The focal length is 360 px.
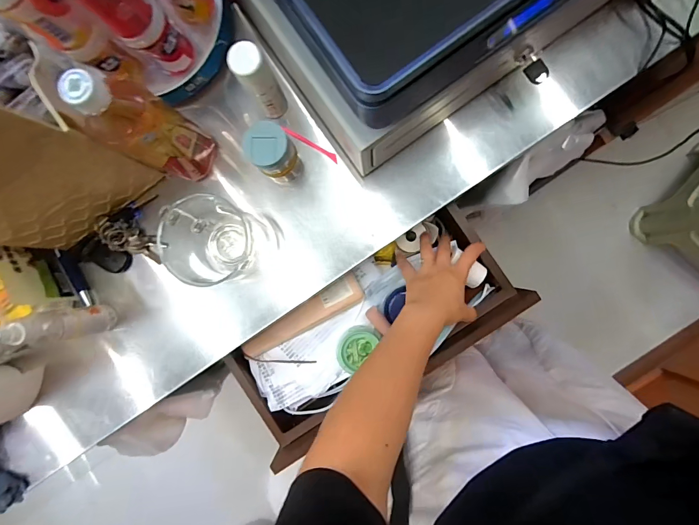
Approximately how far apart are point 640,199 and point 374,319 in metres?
1.259

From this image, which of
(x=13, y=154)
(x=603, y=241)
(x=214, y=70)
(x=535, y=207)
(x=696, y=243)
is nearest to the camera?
(x=13, y=154)

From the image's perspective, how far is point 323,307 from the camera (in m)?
0.542

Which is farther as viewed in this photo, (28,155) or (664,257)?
(664,257)

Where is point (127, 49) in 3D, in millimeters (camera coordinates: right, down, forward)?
(-240, -231, 389)

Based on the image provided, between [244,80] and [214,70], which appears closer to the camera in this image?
[244,80]

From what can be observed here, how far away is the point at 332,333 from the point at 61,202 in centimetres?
37.5

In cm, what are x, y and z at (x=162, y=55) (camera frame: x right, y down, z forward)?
(-20.7, -23.0, 39.8)

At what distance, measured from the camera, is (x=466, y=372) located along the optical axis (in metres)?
0.531

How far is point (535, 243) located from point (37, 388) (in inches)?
67.08

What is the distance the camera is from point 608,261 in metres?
1.398

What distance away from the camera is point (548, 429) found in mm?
357

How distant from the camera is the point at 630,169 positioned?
126.0 centimetres

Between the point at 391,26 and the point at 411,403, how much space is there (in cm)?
82.7

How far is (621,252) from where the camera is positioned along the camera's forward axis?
1.355 metres

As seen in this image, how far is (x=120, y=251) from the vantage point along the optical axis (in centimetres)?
46.8

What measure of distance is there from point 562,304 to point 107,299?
1.681m

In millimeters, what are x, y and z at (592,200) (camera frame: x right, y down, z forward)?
(935, -239, 1385)

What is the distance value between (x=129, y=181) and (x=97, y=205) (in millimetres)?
49

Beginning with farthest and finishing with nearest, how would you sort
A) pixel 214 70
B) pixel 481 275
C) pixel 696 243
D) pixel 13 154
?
pixel 696 243 → pixel 481 275 → pixel 214 70 → pixel 13 154

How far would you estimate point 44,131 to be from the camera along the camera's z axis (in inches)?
12.13

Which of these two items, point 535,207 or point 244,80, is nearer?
point 244,80

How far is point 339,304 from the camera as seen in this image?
0.535 m
